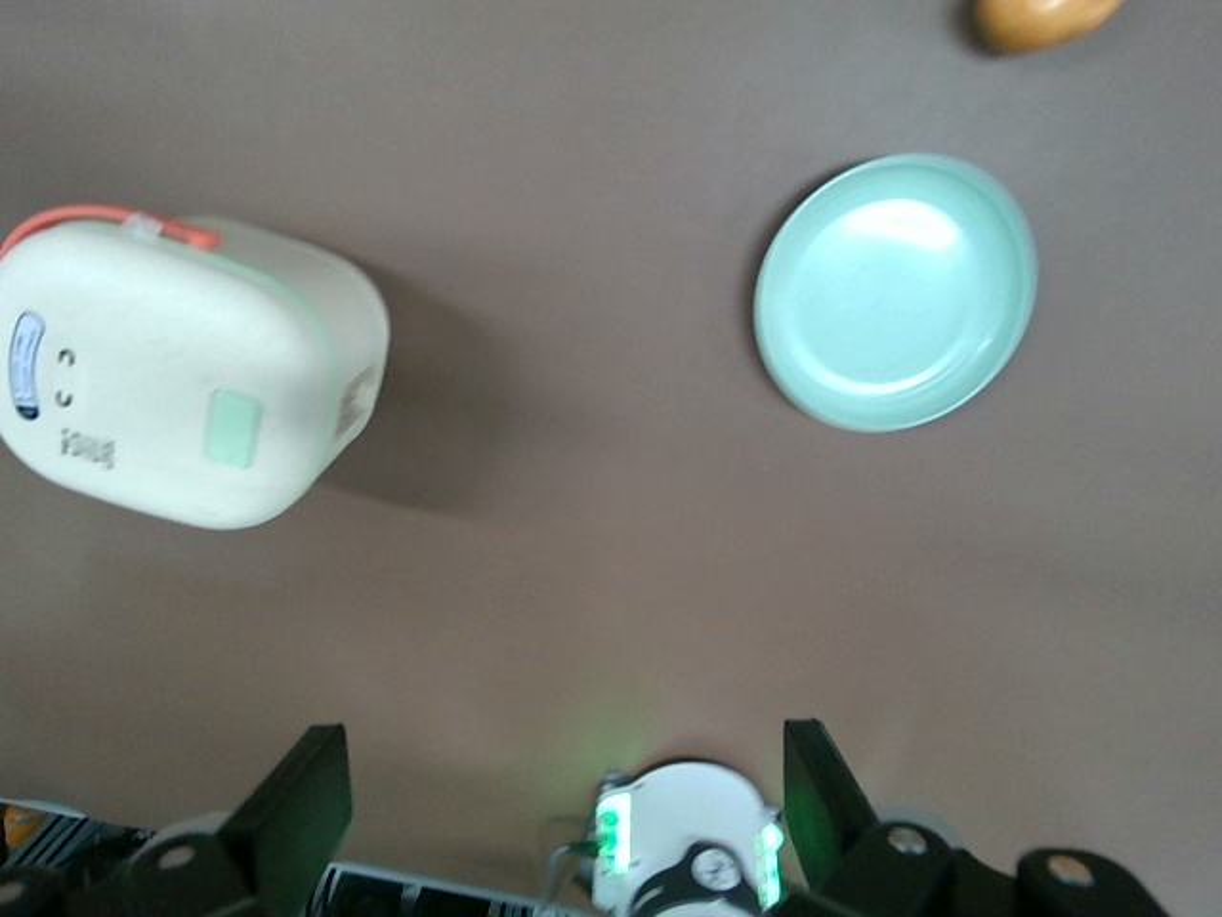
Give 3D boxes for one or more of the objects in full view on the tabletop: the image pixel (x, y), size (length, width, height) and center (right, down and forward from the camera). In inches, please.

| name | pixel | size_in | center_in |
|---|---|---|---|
| light blue plate | [904, 285] | [7.9, 7.5, 0.8] | [8.2, -4.7, 21.5] |

